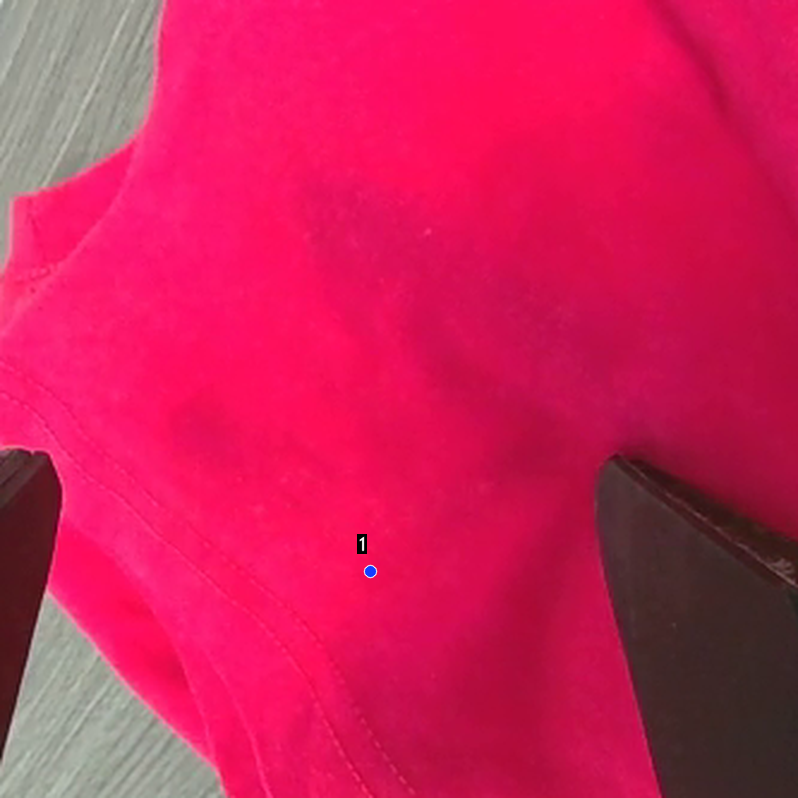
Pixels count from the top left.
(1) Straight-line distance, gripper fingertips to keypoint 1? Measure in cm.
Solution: 3 cm
